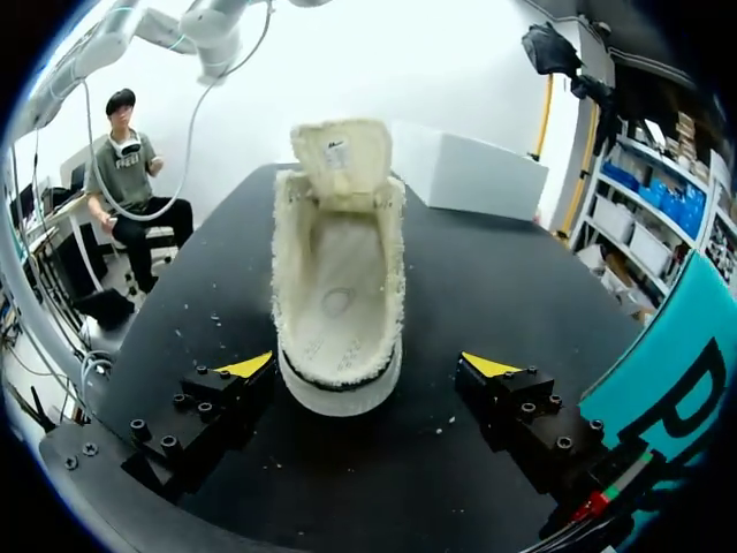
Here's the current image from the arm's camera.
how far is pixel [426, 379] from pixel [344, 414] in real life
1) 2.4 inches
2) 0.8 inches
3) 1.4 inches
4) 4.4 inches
1
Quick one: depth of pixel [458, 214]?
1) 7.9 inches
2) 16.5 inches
2
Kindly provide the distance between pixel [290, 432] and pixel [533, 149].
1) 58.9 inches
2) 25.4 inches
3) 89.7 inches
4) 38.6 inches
3
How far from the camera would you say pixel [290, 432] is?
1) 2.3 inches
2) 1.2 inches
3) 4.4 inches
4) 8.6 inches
3
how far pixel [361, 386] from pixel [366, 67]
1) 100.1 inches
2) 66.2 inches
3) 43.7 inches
2
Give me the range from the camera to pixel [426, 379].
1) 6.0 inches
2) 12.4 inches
1
